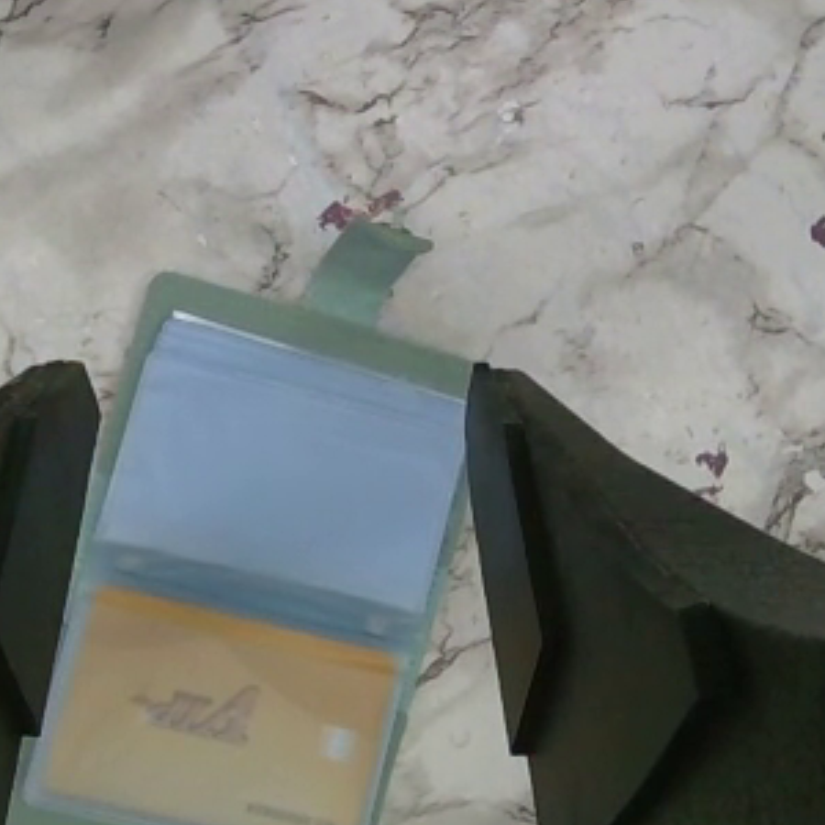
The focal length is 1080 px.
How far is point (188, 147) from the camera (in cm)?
31.0
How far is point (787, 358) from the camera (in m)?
0.330
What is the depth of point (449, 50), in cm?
32.2
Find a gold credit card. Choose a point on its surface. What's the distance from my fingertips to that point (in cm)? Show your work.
Where the fingertips would meet: pixel (276, 395), depth ≈ 14.9 cm
Gold credit card: pixel (202, 719), depth ≈ 28.9 cm
Ahead = object depth - fingertip depth = 28.9 - 14.9 = 14.0 cm
Right of the fingertips ≈ -2.7 cm
Down from the fingertips ≈ 10.5 cm
Distance = √(ahead² + right² + down²) = √(14.0² + (-2.7)² + 10.5²) = 17.7 cm
